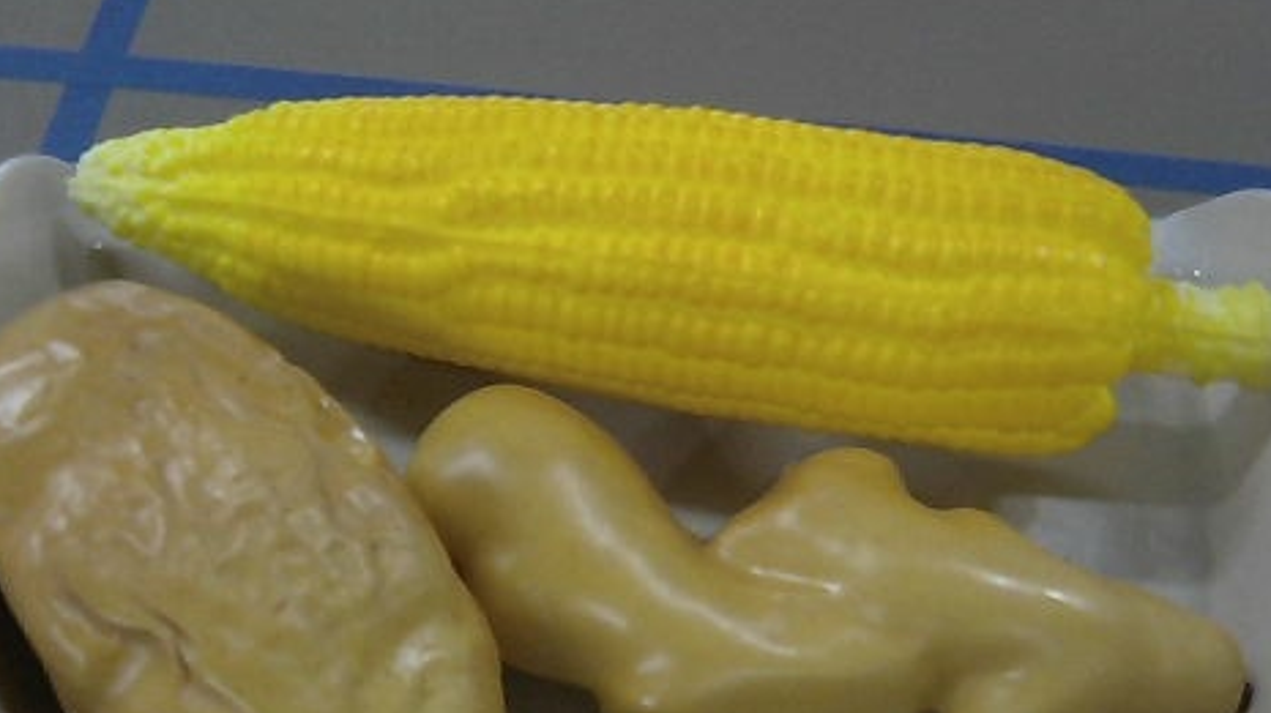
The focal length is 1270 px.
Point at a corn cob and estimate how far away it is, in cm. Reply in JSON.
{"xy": [701, 260], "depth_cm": 18.8}
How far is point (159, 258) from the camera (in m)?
0.203
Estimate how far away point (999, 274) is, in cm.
18.7
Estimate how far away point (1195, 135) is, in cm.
27.9
